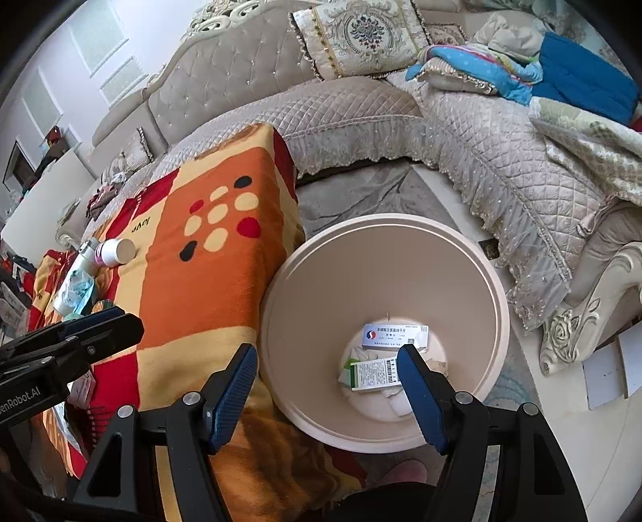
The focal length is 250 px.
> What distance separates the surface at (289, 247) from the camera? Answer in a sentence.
I'd estimate 33.5 centimeters.
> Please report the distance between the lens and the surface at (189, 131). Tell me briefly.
Roughly 121.2 centimeters from the viewpoint.
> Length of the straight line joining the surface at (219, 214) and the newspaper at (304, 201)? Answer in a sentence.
I don't see any newspaper in this image.
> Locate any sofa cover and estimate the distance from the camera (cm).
(500, 161), 43.4 centimeters
